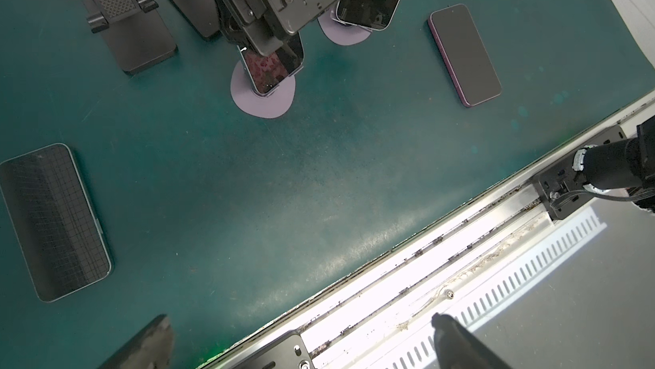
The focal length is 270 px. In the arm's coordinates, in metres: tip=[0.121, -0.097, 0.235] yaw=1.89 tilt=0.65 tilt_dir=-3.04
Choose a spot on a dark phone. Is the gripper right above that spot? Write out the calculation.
Dark phone: at (268, 70)
Where the gripper would land: (267, 260)
Gap right in the image ≈ -0.005 m
Gap up in the image ≈ 0.188 m
Image right, in the arm's axes = (cos(yaw), sin(yaw)) = (cos(1.89), sin(1.89)) = (-0.314, 0.949)
Image up, in the arm's axes = (-sin(yaw), cos(yaw)) = (-0.949, -0.314)
Move = gap right × image right + gap up × image up = -0.005 × (-0.314, 0.949) + 0.188 × (-0.949, -0.314) = (-0.177, -0.064) m
Target = tip + move = (0.121, -0.097) + (-0.177, -0.064) = (-0.056, -0.161) m
Distance to move = √((-0.177)² + (-0.064)²) = 0.188 m
Lined up (within 0.02 m)? 0.188 ≥ 0.02, so no
